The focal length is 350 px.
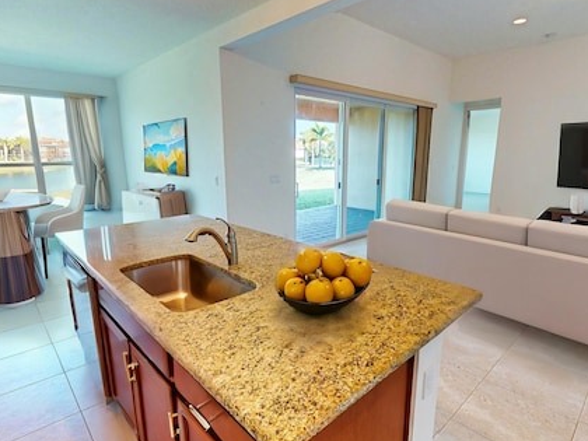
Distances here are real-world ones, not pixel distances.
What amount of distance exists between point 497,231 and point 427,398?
5.90 ft

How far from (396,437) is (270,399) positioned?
0.61 m

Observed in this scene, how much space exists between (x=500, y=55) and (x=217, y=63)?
462 centimetres

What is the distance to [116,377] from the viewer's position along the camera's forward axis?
1.70 meters

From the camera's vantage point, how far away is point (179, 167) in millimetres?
4428

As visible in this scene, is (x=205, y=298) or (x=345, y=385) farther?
(x=205, y=298)

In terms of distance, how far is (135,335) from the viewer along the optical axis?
1308 millimetres

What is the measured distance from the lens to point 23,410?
1.89 meters

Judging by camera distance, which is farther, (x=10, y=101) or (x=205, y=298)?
(x=10, y=101)

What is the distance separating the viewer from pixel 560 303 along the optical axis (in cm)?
220

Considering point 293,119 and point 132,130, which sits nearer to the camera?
point 293,119

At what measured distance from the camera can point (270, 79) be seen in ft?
12.8

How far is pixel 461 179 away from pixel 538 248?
4.74 metres

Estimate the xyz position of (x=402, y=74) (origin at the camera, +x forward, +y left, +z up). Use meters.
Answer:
(5.20, -1.65, 2.20)

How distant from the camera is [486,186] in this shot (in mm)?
7838

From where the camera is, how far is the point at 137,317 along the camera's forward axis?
1.10 m

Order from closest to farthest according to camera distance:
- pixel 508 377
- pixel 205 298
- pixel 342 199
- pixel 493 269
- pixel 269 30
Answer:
pixel 205 298 < pixel 508 377 < pixel 493 269 < pixel 269 30 < pixel 342 199

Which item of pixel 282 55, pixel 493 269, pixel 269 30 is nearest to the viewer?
pixel 493 269

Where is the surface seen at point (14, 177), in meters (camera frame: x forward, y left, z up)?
(5.15, 4.02, 0.62)

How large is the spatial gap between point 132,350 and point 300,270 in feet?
2.65

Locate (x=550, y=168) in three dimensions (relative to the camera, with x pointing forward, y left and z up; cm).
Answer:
(514, -393, 79)

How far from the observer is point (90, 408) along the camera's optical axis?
1.91 m

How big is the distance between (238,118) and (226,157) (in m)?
0.44
